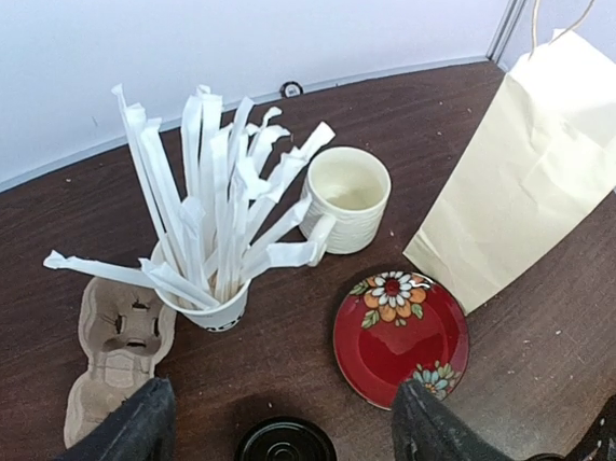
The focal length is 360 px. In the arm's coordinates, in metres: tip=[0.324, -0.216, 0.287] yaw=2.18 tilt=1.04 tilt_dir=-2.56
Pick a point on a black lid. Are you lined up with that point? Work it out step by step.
Black lid: pixel (284, 438)
Where the gripper would land if lowered vertically: (274, 425)
Offset right in the picture ≈ 0.009 m
Offset up in the picture ≈ -0.012 m
Picture right, in the arm's axes = (cos(yaw), sin(yaw)) = (cos(2.18), sin(2.18)) = (-0.572, 0.820)
Picture up, in the arm's axes = (-sin(yaw), cos(yaw)) = (-0.820, -0.572)
Move = offset right × picture right + offset up × picture up = 0.009 × (-0.572, 0.820) + (-0.012) × (-0.820, -0.572) = (0.005, 0.014) m
New position = tip + move = (0.324, -0.216) + (0.005, 0.014) = (0.329, -0.202) m
Length of the move = √(0.005² + 0.014²) = 0.015 m
Lined up (within 0.02 m)? 0.015 < 0.02, so yes
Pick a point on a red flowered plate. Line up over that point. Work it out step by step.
Red flowered plate: pixel (401, 329)
Where the gripper would land if lowered vertically: (274, 425)
Offset right in the picture ≈ 0.139 m
Offset up in the picture ≈ 0.099 m
Picture right, in the arm's axes = (cos(yaw), sin(yaw)) = (cos(2.18), sin(2.18)) = (-0.572, 0.820)
Picture up, in the arm's axes = (-sin(yaw), cos(yaw)) = (-0.820, -0.572)
Move = offset right × picture right + offset up × picture up = 0.139 × (-0.572, 0.820) + 0.099 × (-0.820, -0.572) = (-0.161, 0.057) m
New position = tip + move = (0.324, -0.216) + (-0.161, 0.057) = (0.163, -0.159) m
Length of the move = √((-0.161)² + 0.057²) = 0.171 m
Lined up already (within 0.02 m)? 0.171 ≥ 0.02, so no
